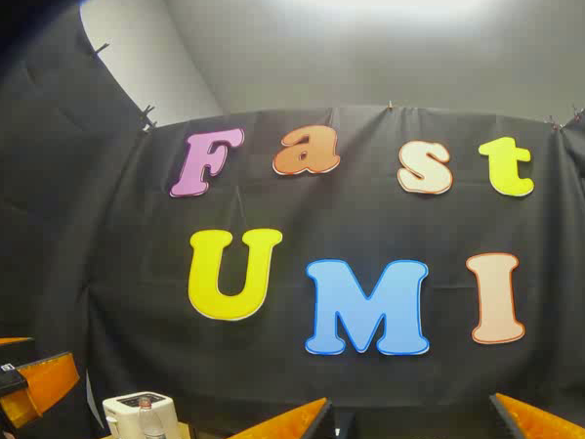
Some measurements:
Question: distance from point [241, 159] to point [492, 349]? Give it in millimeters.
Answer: 1030 mm

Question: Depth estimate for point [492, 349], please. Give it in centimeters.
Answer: 60.6 cm

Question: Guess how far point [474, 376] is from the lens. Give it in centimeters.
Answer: 59.2 cm

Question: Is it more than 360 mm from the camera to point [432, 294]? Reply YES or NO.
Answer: YES

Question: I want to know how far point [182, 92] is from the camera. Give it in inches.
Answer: 86.0 in

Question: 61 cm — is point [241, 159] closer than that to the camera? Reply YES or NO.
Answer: NO

